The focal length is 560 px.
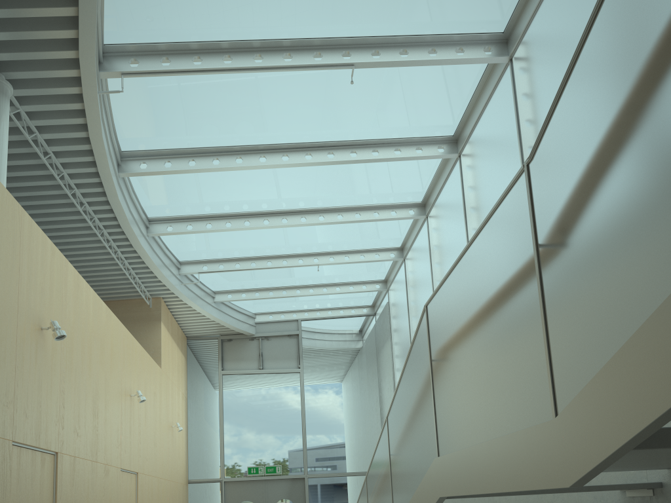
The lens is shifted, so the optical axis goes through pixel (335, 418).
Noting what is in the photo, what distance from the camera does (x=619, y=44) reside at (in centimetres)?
156

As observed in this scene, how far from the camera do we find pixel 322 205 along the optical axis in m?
8.91

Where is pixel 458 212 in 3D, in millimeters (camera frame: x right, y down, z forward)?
(1693, -2834, 7672)

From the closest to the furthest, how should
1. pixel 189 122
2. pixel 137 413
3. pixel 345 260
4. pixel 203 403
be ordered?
pixel 189 122, pixel 137 413, pixel 345 260, pixel 203 403

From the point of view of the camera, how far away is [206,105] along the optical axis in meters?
6.31

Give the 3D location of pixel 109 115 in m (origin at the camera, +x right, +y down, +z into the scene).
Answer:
(-2.51, -3.36, 6.18)

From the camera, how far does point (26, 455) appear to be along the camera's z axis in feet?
15.9

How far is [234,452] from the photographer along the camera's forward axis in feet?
43.9

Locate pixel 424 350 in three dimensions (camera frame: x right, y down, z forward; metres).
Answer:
(0.60, -0.45, 3.73)

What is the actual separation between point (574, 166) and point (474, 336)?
106 centimetres

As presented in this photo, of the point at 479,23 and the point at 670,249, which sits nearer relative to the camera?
the point at 670,249

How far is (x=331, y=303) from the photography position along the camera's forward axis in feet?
45.2

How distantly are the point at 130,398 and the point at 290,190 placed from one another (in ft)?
12.8

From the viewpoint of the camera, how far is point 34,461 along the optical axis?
501cm

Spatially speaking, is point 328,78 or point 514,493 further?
point 328,78

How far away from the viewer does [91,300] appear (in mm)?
6634

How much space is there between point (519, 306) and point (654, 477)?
2268 mm

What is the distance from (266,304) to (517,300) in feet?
37.8

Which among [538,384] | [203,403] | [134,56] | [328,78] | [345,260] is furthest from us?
[203,403]

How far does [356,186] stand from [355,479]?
7147 millimetres

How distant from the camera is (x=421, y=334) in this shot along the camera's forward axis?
3.80 metres

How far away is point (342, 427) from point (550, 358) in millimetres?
11725

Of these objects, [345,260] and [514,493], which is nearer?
[514,493]
